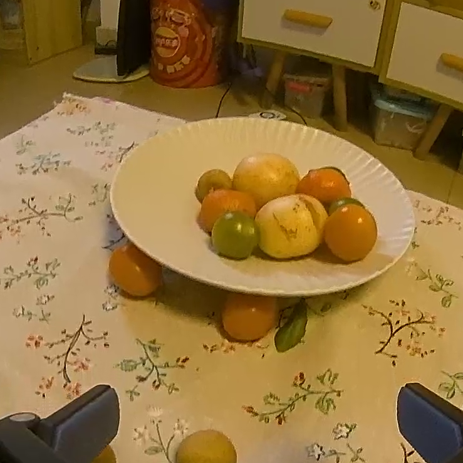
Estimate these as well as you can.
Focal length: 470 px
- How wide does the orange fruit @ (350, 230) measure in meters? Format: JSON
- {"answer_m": 0.03}
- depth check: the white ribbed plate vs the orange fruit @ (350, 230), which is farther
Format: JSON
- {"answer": "white ribbed plate"}
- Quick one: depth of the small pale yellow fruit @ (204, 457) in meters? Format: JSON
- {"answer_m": 0.20}
